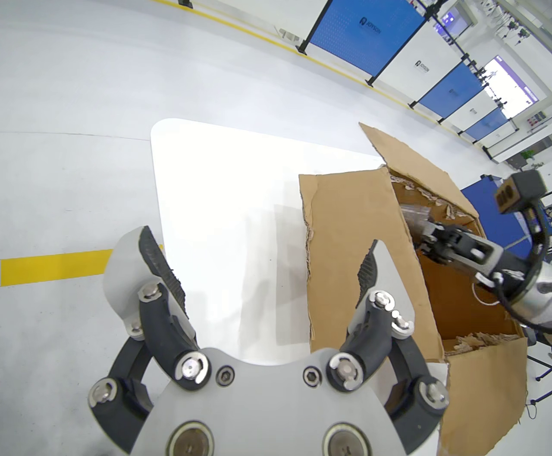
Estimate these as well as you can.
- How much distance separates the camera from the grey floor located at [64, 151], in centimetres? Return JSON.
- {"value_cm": 87.8}
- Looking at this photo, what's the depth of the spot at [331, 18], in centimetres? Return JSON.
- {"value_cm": 227.9}
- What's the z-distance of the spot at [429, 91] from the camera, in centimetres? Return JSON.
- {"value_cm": 347.5}
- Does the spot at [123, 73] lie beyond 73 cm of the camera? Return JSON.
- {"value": true}
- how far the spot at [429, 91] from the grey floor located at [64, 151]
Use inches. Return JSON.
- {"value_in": 201.6}
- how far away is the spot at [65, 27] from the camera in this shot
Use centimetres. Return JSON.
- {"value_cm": 111.9}
